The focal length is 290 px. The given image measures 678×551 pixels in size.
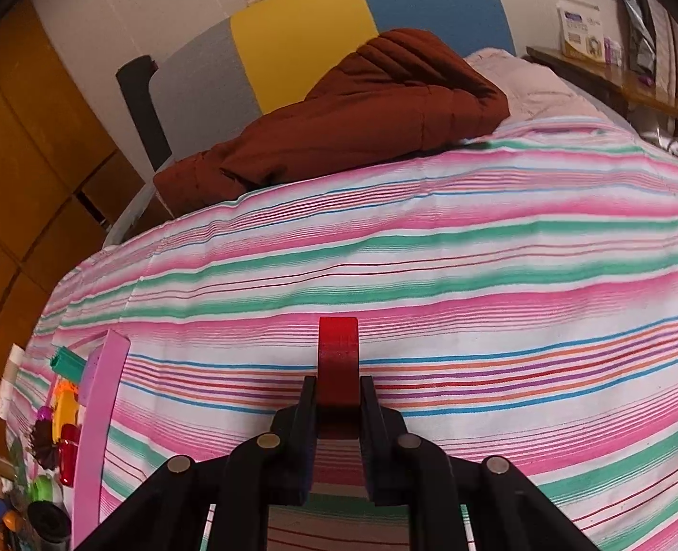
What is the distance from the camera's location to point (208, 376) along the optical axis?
7.57 inches

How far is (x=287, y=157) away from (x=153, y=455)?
1.053 feet

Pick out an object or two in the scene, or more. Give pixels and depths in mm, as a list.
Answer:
- red flat-sided block (338, 355): 106 mm
- brown quilted jacket (344, 117): 288 mm

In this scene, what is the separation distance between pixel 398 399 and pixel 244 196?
317 millimetres

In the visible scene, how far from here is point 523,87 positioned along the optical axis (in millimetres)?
344

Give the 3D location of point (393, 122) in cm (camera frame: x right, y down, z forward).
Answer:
(5.4, -15.5, 26.2)

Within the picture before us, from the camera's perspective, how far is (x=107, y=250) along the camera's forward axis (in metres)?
0.576

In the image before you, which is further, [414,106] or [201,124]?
[201,124]

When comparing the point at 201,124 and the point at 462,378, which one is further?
the point at 201,124

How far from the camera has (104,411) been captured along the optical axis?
0.615 ft

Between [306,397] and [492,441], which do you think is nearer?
[306,397]

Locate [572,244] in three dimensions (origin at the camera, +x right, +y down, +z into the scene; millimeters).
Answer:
(178, -30, 171)

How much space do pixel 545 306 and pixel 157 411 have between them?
29.9 centimetres

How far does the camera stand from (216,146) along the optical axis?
0.395 meters

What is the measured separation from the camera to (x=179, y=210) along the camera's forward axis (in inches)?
15.84

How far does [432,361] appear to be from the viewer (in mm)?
155

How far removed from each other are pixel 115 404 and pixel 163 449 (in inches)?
3.75

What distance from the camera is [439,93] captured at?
10.08 inches
